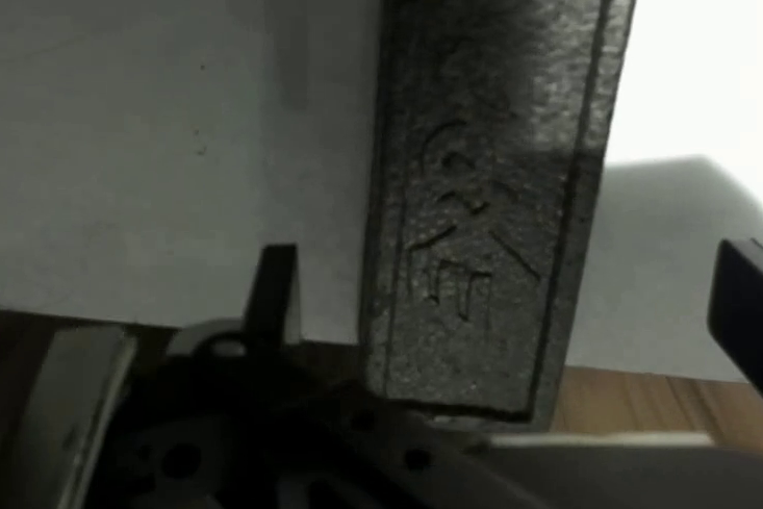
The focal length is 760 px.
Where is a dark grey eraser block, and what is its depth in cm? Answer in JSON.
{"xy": [488, 129], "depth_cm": 18.1}
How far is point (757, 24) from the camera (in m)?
0.18
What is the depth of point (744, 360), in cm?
14.8
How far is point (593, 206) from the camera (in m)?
0.18
